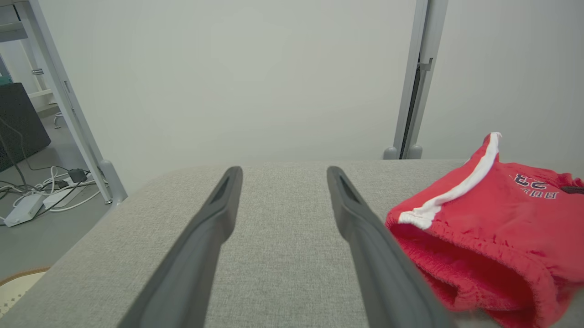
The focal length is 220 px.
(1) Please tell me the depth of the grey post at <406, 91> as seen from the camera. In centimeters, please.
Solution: 64.9 cm
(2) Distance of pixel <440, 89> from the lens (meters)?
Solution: 0.646 m
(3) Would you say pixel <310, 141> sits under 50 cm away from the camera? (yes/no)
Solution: no
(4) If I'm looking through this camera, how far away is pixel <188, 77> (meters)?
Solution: 0.673 m
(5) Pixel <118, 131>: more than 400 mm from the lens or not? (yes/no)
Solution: yes
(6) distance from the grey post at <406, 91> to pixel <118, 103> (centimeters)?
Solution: 92.4 cm
